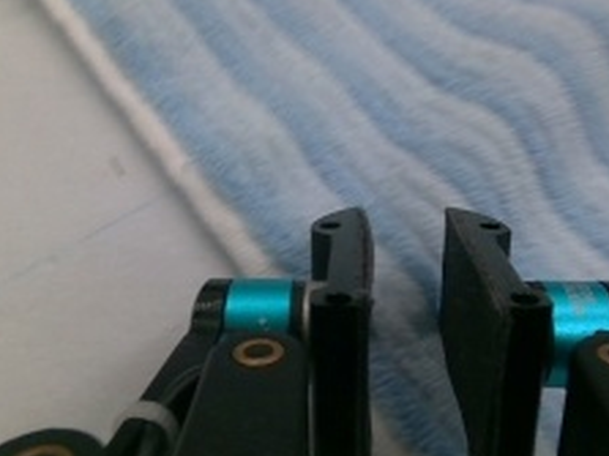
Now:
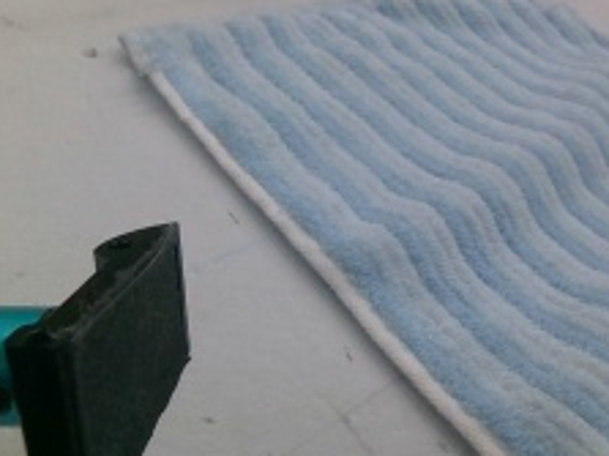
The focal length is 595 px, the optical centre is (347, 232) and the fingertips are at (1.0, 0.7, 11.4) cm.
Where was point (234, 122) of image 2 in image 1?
[129, 18]
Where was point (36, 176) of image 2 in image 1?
out of view
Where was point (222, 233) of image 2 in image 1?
[98, 194]
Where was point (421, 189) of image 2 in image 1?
[406, 107]
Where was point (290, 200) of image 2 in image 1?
[202, 145]
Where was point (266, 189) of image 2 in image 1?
[169, 129]
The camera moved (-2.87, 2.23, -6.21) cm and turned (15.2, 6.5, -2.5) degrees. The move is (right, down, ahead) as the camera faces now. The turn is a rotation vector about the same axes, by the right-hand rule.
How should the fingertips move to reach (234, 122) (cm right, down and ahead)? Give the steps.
Same point in image 1: (129, 18)
Lens distortion: small
Without the rotation = (129, 18) rotated by (-15.2, -6.5, 2.5) degrees = (71, 168)
Shift in x = 71 - 234 = -163 px
Pixels from centre = 71 - 347 = -276 px
Depth = (focal length · move right - pixels from centre · move ahead) / shift = (595 · (-2.87) - (-276) · (-6.21)) / (-163) = (-1707.65 - 1713.96) / (-163) = -3421.61 / (-163) = 21.0 cm
Right of the camera = (x - centre x) · depth / focal length = (234 - 347) · 21.0 / 595 = -4.0 cm
Down from the camera = (y - centre y) · depth / focal length = (122 - 232) · 21.0 / 595 = -3.9 cm
From the fingertips = (right, down, depth) - fingertips = (-4.0, -3.9, 21.0) - (1.0, 0.7, 11.4) = (-5.0, -4.6, 9.6) cm
Is that point where the fingertips would close? no
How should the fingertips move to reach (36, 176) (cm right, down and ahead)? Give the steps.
Same point in image 1: out of view, so can't triangulate
Estimated depth ≈ 17.6 cm
Right of the camera = (x - centre x) · depth / focal length = (36 - 347) · 17.6 / 595 = -9.2 cm
Down from the camera = (y - centre y) · depth / focal length = (176 - 232) · 17.6 / 595 = -1.7 cm
From the fingertips = (right, down, depth) - fingertips = (-9.2, -1.7, 17.6) - (1.0, 0.7, 11.4) = (-10.2, -2.4, 6.2) cm
Is that point where the fingertips would close? no
